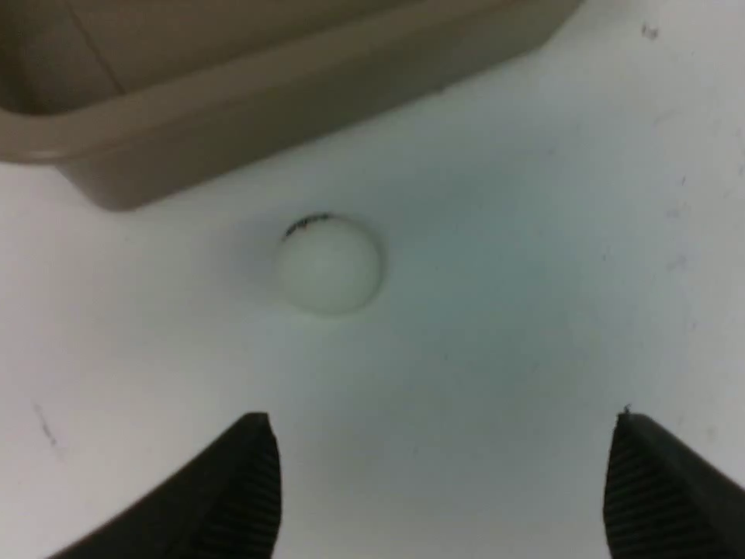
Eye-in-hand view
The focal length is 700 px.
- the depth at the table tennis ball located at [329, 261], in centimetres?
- Roughly 28.8 centimetres from the viewpoint.
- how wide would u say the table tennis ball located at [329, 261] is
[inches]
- The table tennis ball located at [329, 261]: about 1.7 inches.
